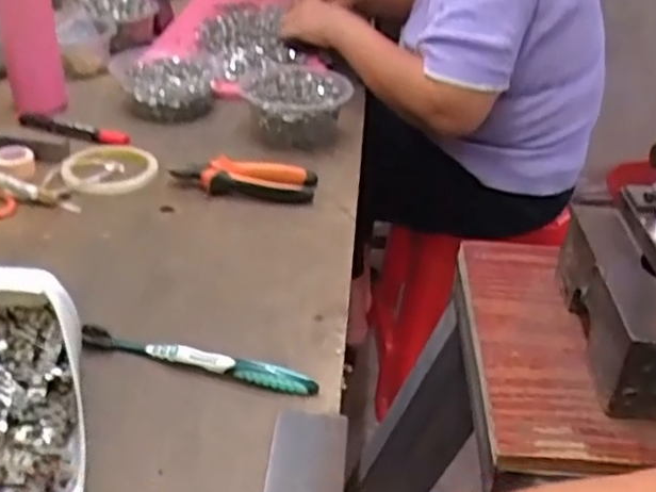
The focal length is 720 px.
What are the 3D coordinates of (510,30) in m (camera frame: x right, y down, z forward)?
(0.254, -0.301, 0.991)

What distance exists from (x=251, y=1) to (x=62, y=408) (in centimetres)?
115.4

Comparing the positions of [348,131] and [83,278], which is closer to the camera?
[83,278]

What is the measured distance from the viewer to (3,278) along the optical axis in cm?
47.6

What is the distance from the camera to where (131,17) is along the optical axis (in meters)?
1.082

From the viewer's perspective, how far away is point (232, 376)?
0.531m

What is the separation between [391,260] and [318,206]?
796 mm

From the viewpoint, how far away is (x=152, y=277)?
2.136 ft

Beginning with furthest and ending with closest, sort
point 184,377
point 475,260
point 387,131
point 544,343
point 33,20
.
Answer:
point 387,131, point 33,20, point 475,260, point 544,343, point 184,377

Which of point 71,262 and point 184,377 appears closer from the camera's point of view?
point 184,377

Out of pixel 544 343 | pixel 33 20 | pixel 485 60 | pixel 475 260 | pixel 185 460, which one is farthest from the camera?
pixel 485 60

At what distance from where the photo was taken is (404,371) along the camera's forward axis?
1.421m

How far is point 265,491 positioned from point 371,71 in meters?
0.722

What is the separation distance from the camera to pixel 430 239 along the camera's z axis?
1.272 metres

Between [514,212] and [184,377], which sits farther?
[514,212]

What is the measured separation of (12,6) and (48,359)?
0.540 meters

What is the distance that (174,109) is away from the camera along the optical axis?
899mm

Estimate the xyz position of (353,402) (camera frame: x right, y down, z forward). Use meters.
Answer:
(0.050, 0.310, 1.430)

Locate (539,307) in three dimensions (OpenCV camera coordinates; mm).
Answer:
(204, 59, 685)

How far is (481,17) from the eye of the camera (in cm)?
97.3

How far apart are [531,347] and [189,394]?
0.301 metres

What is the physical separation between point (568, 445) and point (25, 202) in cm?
55.0

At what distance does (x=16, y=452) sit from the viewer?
1.428ft
